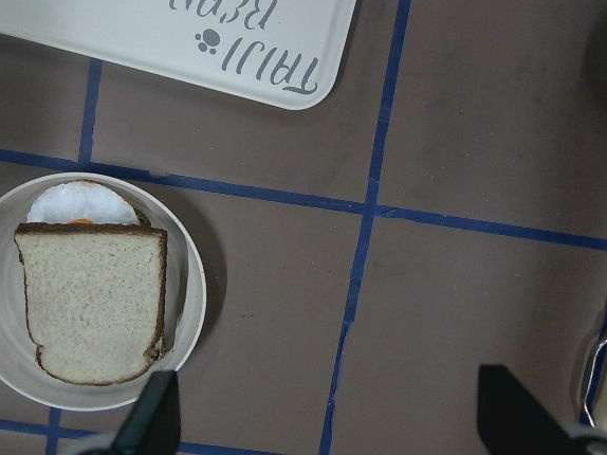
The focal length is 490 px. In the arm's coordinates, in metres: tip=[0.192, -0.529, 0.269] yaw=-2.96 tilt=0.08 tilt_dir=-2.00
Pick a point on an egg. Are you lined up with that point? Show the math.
Egg: at (80, 201)
Spot straight below the gripper: (289, 253)
Error right in the image ≈ -0.168 m
Error up in the image ≈ 0.052 m
Image right, in the arm's axes = (cos(yaw), sin(yaw)) = (cos(-2.96), sin(-2.96)) = (-0.984, -0.181)
Image up, in the arm's axes = (-sin(yaw), cos(yaw)) = (0.181, -0.984)
Move = error right * image right + error up * image up = -0.168 * (-0.984, -0.181) + 0.052 * (0.181, -0.984) = (0.175, -0.021) m
New position = tip + move = (0.192, -0.529) + (0.175, -0.021) = (0.367, -0.550) m
Length of the move = sqrt(0.175^2 + (-0.021)^2) = 0.176 m
Lined up (within 0.02 m)? 0.176 >= 0.02, so no
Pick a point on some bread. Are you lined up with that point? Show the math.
Bread: at (94, 277)
Spot straight below the gripper: (289, 253)
Error right in the image ≈ -0.155 m
Error up in the image ≈ -0.007 m
Image right, in the arm's axes = (cos(yaw), sin(yaw)) = (cos(-2.96), sin(-2.96)) = (-0.984, -0.181)
Image up, in the arm's axes = (-sin(yaw), cos(yaw)) = (0.181, -0.984)
Move = error right * image right + error up * image up = -0.155 * (-0.984, -0.181) + (-0.007) * (0.181, -0.984) = (0.151, 0.035) m
New position = tip + move = (0.192, -0.529) + (0.151, 0.035) = (0.343, -0.494) m
Length of the move = sqrt(0.151^2 + 0.035^2) = 0.155 m
Lined up (within 0.02 m)? 0.155 >= 0.02, so no
